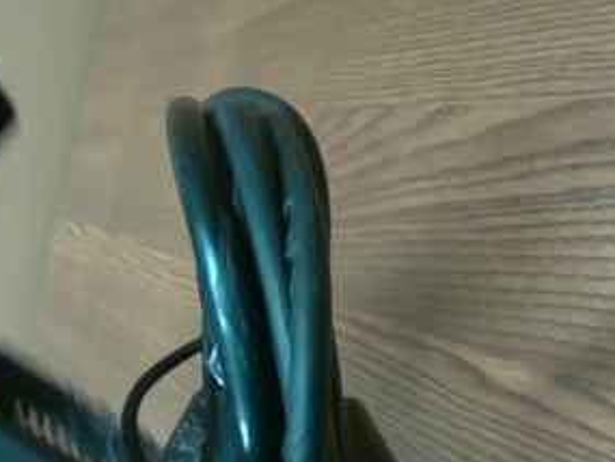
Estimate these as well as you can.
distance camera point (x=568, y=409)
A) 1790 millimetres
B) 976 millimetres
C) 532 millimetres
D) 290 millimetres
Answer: D) 290 millimetres
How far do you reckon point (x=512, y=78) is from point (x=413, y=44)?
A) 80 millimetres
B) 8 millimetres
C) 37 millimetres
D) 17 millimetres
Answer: A) 80 millimetres
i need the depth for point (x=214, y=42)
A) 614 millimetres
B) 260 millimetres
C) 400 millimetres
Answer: A) 614 millimetres
